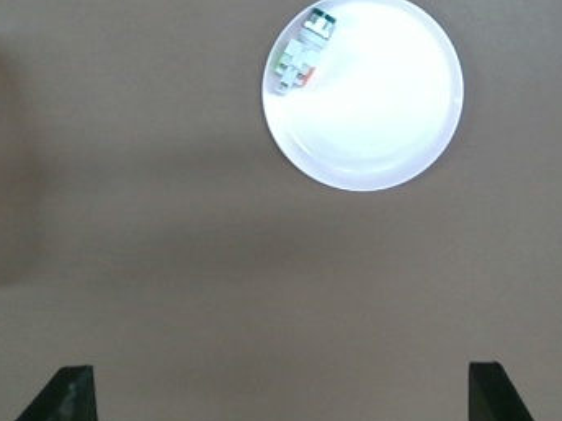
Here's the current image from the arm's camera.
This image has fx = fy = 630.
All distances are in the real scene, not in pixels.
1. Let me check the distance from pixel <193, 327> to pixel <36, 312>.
16.6 cm
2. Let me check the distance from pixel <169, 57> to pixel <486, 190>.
32.9 cm
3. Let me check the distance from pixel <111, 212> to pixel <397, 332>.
30.8 cm
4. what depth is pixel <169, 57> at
60.5 cm
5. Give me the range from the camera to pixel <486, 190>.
59.2 cm
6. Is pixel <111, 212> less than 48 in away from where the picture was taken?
yes
